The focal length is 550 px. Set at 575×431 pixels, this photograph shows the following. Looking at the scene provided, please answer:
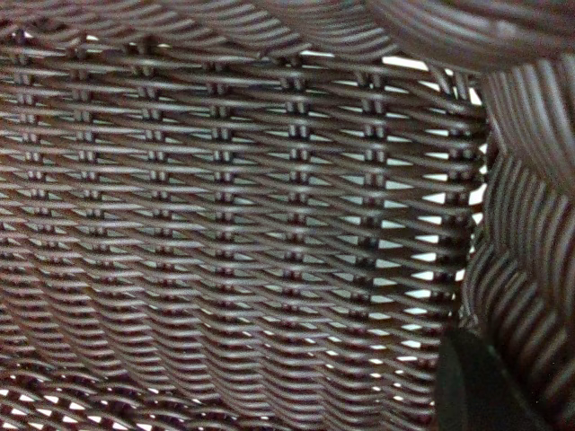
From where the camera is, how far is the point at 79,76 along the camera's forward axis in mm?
178

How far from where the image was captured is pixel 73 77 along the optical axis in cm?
17.9
